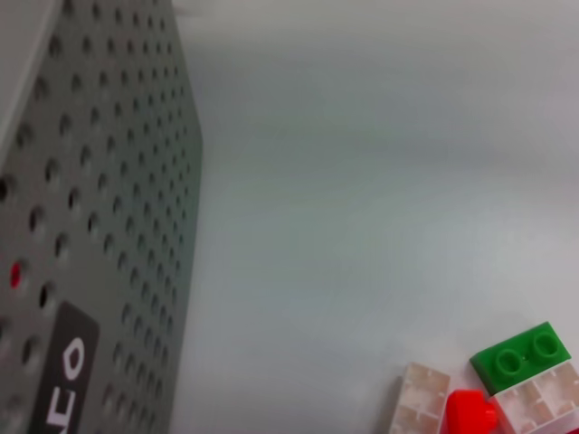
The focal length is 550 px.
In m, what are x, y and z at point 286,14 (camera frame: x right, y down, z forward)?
(0.002, -0.109, 0.296)

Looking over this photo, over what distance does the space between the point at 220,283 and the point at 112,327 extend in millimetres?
95

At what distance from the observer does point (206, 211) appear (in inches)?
9.51

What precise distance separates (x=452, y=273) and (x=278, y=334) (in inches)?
2.94

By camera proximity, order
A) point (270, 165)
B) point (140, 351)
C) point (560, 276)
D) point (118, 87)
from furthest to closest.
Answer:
point (270, 165)
point (560, 276)
point (140, 351)
point (118, 87)

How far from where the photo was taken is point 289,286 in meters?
0.224

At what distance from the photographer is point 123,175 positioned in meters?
0.134

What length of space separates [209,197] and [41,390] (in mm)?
151

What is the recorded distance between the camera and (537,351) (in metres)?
0.196

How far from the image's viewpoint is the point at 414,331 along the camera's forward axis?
0.700 ft

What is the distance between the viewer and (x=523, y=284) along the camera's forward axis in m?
0.221

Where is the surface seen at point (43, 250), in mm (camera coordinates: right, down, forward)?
(-42, 5, 97)

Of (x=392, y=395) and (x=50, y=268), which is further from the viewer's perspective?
(x=392, y=395)

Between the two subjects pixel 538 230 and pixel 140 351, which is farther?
pixel 538 230

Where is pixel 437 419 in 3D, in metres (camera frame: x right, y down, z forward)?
(0.052, 0.068, 0.189)

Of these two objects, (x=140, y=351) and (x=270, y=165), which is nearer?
(x=140, y=351)

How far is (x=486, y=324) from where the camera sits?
0.214 metres

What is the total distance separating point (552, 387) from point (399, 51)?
17.2 centimetres

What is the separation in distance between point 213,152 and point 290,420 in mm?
123

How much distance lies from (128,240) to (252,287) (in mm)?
92

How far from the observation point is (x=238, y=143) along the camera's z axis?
25.8cm

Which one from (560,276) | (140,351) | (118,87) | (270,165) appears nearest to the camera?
(118,87)

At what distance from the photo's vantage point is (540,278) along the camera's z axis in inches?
8.72
